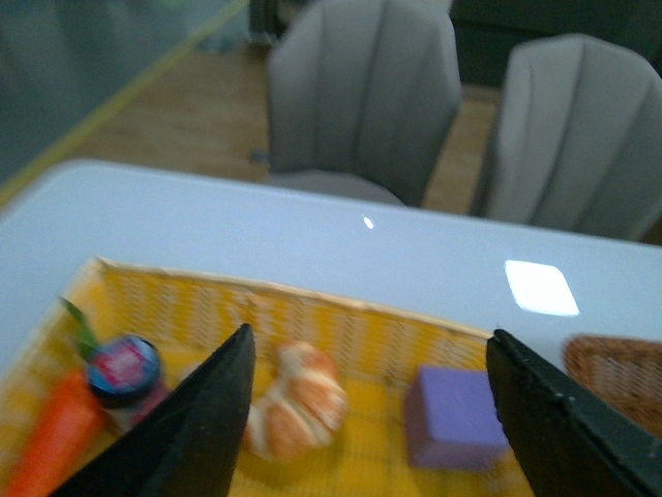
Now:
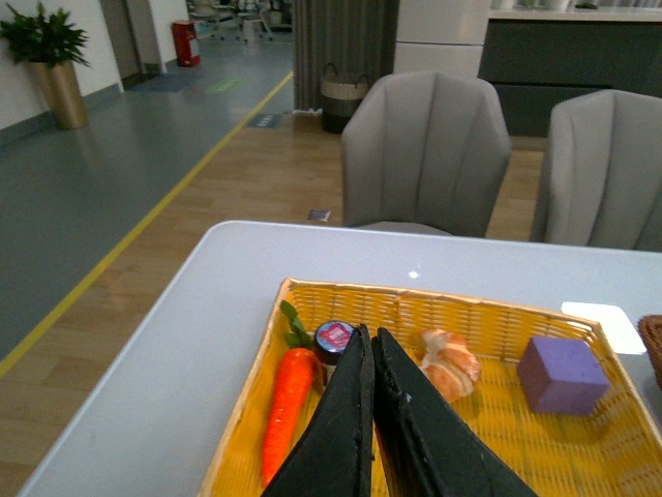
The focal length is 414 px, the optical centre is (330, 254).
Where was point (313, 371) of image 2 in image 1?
[102, 404]
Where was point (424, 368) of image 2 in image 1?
[264, 405]
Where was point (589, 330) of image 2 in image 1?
hidden
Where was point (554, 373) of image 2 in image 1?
[439, 426]
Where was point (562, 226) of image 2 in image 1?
[505, 193]
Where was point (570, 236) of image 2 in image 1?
[513, 206]
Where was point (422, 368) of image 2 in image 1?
[260, 406]
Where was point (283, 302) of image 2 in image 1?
[67, 301]
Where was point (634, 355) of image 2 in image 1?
hidden
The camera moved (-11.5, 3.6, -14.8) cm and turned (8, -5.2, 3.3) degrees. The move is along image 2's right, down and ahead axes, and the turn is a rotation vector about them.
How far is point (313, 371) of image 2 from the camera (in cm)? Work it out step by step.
Match in image 1: (102, 404)
Lens distortion: small
Without the rotation = (102, 404) rotated by (-8, 5.2, -3.3) degrees = (147, 477)
Parallax in x = 147 − 313 = -166 px
Pixels from centre = 147 − 330 = -183 px
Depth = (focal length × move right − pixels from centre × move ahead) / parallax = (414 × (-11.5) − (-183) × (-14.8)) / (-166) = (-4761 − 2708.4) / (-166) = -7469.4 / (-166) = 45.0 cm
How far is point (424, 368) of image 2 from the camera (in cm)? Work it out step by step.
Match in image 1: (264, 405)
Lens distortion: small
Without the rotation = (264, 405) rotated by (-8, 5.2, -3.3) degrees = (310, 475)
Parallax in x = 310 − 424 = -114 px
Pixels from centre = 310 − 330 = -20 px
Depth = (focal length × move right − pixels from centre × move ahead) / parallax = (414 × (-11.5) − (-20) × (-14.8)) / (-114) = (-4761 − 296) / (-114) = -5057 / (-114) = 44.4 cm
